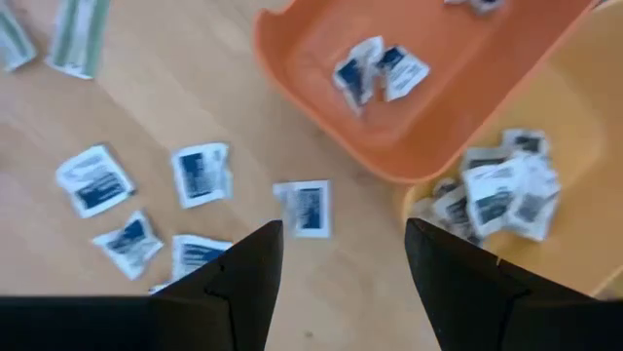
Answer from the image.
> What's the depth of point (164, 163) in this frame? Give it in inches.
10.1
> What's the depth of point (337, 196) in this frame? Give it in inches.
10.6
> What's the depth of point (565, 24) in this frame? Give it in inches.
7.4
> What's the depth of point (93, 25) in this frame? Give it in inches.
9.4
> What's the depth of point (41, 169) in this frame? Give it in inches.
10.0
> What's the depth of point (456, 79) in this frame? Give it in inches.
10.0
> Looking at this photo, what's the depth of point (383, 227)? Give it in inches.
10.9
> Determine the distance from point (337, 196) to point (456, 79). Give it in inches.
5.3
